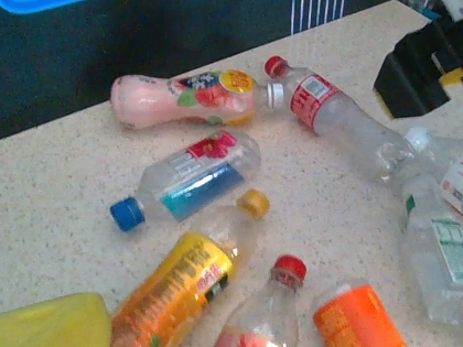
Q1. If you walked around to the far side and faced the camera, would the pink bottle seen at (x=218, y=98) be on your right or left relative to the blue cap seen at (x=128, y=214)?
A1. Left.

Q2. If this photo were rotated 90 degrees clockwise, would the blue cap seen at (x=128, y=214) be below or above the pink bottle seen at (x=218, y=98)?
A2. Above.

